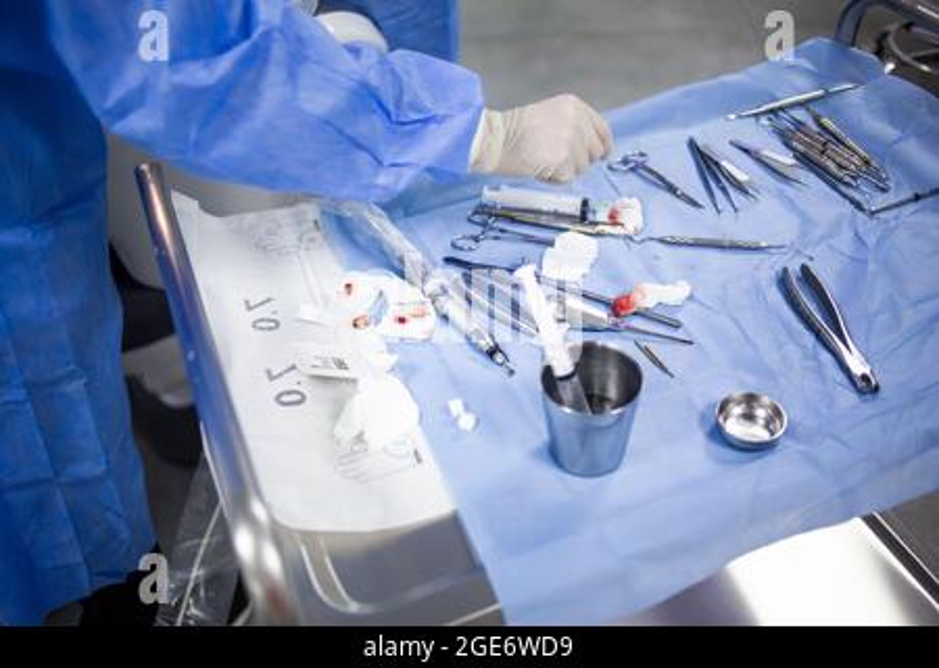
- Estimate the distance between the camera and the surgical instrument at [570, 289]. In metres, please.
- Approximately 1.124 m.
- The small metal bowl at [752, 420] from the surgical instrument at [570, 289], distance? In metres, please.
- Approximately 0.187 m.
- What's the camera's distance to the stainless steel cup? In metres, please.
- Approximately 0.992 m.
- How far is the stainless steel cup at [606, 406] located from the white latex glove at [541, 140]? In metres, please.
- Approximately 0.250 m.
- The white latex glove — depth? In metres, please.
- Approximately 1.129 m.
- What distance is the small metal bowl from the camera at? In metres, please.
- Approximately 1.027 m.
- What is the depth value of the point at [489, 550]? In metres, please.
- Approximately 0.946 m.
